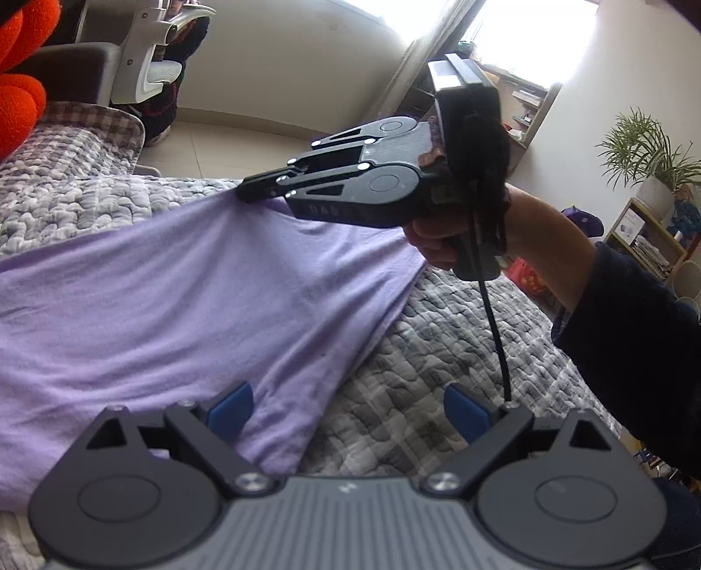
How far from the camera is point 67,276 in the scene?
0.138 m

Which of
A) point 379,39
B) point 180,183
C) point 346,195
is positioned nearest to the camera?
point 346,195

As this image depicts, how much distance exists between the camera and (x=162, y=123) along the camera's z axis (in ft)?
3.480

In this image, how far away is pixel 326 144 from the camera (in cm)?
23.9

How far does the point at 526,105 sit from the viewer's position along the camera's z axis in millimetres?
1621

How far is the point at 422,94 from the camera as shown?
80.05 inches

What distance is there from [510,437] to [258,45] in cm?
225.8

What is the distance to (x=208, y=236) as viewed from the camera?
0.220 meters

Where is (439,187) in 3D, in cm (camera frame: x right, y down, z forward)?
(5.4, -7.1, 17.8)

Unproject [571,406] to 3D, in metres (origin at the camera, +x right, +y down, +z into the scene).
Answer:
(0.232, 0.101, 0.272)

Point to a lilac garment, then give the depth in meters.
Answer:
[175,298], 0.171 meters

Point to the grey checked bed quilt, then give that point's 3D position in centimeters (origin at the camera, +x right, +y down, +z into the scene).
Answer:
[438, 373], at (6.6, 4.7, 22.9)

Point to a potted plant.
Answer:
(649, 162)

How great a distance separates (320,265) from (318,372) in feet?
0.343

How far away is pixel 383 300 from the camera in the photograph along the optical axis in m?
0.256

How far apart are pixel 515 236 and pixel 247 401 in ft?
0.722

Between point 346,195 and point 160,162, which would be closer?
point 346,195

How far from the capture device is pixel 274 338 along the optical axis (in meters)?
0.181

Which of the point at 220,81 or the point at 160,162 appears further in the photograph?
the point at 220,81

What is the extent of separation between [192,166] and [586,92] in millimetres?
2209
